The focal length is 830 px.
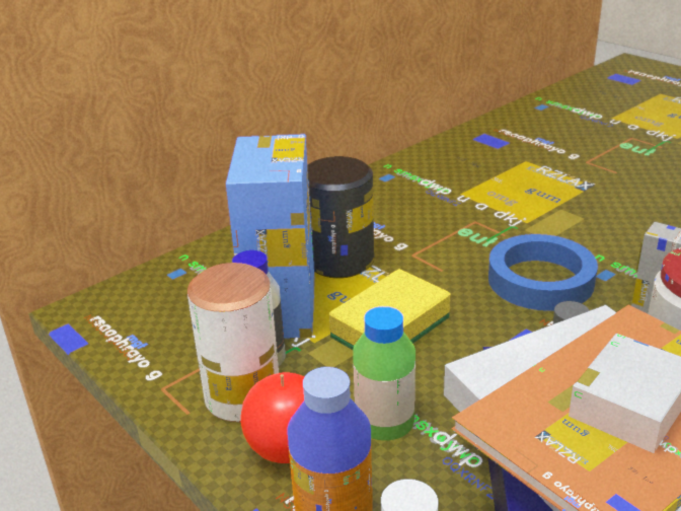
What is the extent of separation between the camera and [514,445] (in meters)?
0.530

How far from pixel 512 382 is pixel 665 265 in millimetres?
197

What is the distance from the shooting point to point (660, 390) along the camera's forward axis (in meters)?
0.529

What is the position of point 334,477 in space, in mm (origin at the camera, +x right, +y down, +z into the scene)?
(-4, 144, 540)

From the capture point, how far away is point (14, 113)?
81.1 centimetres

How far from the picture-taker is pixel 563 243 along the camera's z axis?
34.28 inches

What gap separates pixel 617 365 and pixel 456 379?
11.3 centimetres

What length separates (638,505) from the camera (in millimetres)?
487

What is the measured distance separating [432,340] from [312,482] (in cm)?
26.6

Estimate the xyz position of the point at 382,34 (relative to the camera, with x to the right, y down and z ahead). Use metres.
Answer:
(0.056, -0.295, 1.114)

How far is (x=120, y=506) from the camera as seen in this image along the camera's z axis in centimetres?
111.9

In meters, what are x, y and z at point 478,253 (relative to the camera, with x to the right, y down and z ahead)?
(0.149, -0.002, 0.905)

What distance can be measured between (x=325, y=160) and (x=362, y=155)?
1.052 ft

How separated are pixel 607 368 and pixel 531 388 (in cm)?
5.3

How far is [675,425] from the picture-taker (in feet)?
1.776

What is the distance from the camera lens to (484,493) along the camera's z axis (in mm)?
623

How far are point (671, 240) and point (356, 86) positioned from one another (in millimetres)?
503

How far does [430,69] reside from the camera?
3.953 ft
